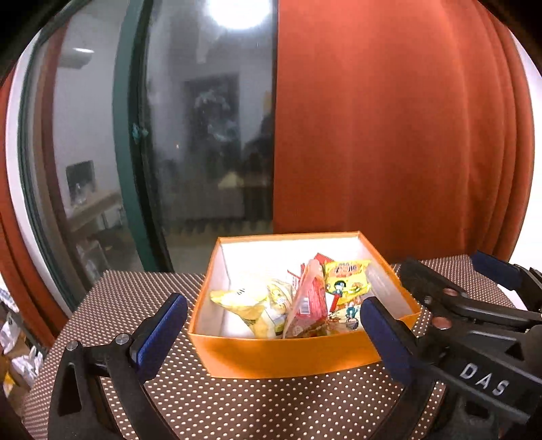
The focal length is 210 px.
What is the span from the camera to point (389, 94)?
27.8 centimetres

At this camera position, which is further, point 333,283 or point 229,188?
point 229,188

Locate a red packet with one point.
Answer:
[310,298]

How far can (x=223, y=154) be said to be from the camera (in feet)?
1.493

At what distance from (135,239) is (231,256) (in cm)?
32.5

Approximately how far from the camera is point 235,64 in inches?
13.54

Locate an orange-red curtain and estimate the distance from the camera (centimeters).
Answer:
(389, 135), 31.8 centimeters

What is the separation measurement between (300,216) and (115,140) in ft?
1.565

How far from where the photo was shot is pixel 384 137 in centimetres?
32.2

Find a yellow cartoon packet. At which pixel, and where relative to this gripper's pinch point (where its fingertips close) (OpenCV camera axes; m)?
(346, 277), offset (0.118, 0.031, 0.196)

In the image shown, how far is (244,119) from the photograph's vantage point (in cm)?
41.6

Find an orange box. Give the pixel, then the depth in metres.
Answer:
(287, 358), 0.213 metres

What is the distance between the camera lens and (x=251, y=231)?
560 millimetres

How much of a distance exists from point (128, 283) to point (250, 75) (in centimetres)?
56.3

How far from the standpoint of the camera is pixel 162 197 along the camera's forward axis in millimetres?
491

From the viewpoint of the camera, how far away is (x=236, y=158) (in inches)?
18.18

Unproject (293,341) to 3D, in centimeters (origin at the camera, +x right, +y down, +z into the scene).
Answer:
(1.9, 10.7, 19.5)

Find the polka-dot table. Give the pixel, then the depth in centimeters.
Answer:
(237, 406), 20.2 centimeters

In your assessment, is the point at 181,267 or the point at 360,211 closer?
the point at 360,211

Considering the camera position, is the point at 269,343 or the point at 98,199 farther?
the point at 98,199

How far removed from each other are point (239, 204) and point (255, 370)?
395mm

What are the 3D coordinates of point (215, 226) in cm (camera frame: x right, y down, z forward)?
(-16.2, -3.0, 54.9)
